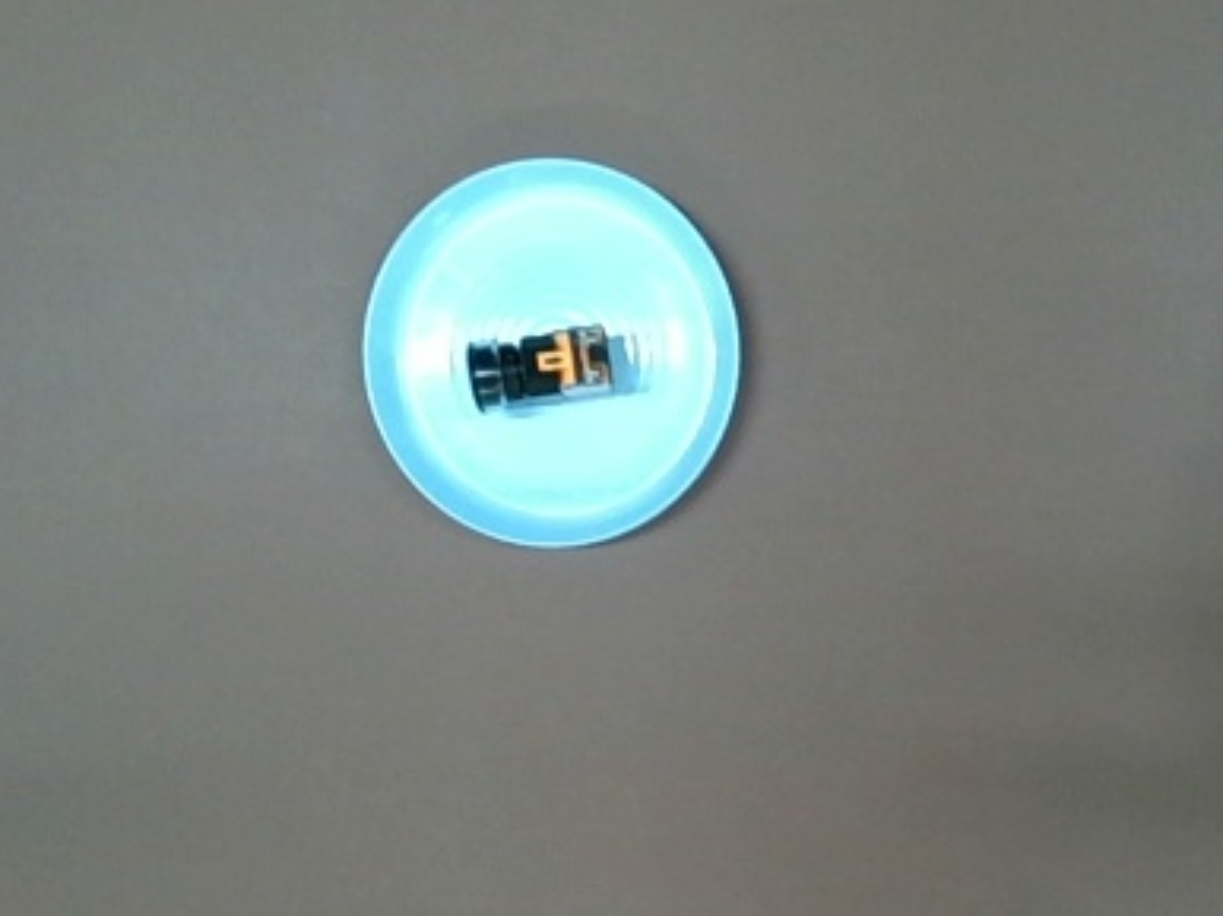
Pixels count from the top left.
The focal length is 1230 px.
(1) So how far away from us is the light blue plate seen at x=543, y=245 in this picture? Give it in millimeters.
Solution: 593 mm
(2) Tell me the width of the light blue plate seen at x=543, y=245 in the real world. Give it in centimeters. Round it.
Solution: 18 cm
